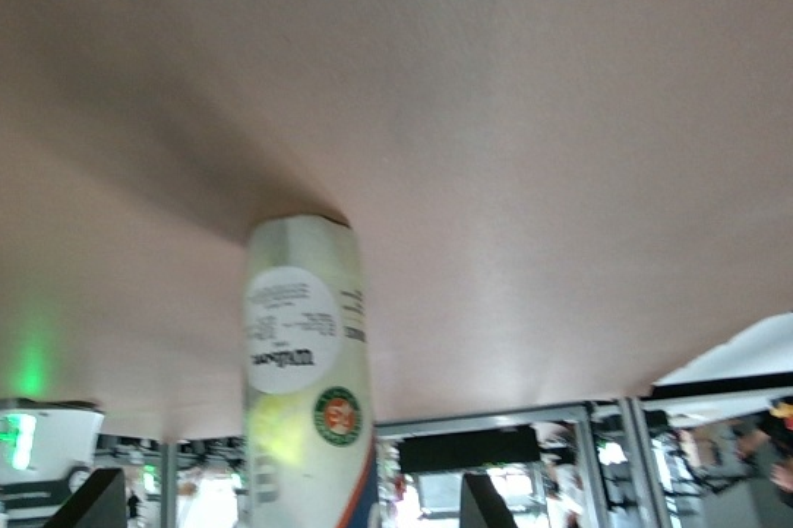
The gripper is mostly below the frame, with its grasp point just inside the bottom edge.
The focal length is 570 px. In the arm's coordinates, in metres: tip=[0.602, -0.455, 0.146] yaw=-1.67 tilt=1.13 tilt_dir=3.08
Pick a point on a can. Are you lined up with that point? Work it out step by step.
Can: pixel (306, 404)
Where the gripper would land if it went straight down: (267, 78)
Error right in the image ≈ 0.002 m
Error up in the image ≈ -0.119 m
Image right, in the arm's axes = (cos(yaw), sin(yaw)) = (cos(-1.67), sin(-1.67)) = (-0.099, -0.995)
Image up, in the arm's axes = (-sin(yaw), cos(yaw)) = (0.995, -0.099)
Move = error right * image right + error up * image up = 0.002 * (-0.099, -0.995) + (-0.119) * (0.995, -0.099) = (-0.119, 0.010) m
Goal = tip + move = (0.602, -0.455) + (-0.119, 0.010) = (0.483, -0.445) m
Distance to move = sqrt((-0.119)^2 + 0.010^2) = 0.119 m
Lined up (within 0.02 m)? 0.119 >= 0.02, so no
